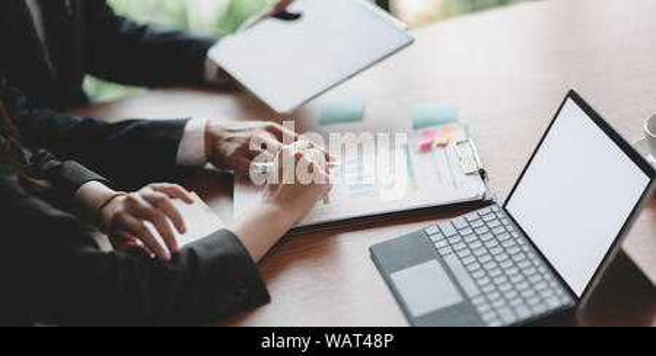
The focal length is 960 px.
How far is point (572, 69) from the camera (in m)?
1.34
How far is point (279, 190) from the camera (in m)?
1.18
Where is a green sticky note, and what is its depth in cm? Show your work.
Pixel: (343, 111)
Edge pixels: (319, 118), (365, 105)
Apparent size = sqrt((365 - 319)**2 + (118 - 105)**2) = 48 px
Physical size ~ 6.7 cm
Depth = focal length * physical size / apparent size = 960 * 6.7 / 48 = 134.0 cm
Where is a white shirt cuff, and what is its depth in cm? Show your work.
Pixel: (193, 145)
Edge pixels: (190, 165), (197, 118)
Apparent size = sqrt((197 - 190)**2 + (165 - 118)**2) = 48 px
Physical size ~ 6.5 cm
Depth = focal length * physical size / apparent size = 960 * 6.5 / 48 = 130.0 cm
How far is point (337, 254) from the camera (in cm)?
113.2
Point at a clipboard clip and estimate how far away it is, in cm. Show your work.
Pixel: (474, 165)
Edge pixels: (461, 142), (493, 200)
Apparent size = sqrt((493 - 461)**2 + (200 - 142)**2) = 66 px
Physical size ~ 8.4 cm
Depth = focal length * physical size / apparent size = 960 * 8.4 / 66 = 122.2 cm
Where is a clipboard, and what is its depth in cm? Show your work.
Pixel: (408, 204)
Edge pixels: (236, 216), (484, 169)
Apparent size = sqrt((484 - 236)**2 + (216 - 169)**2) = 252 px
Physical size ~ 31.1 cm
Depth = focal length * physical size / apparent size = 960 * 31.1 / 252 = 118.5 cm
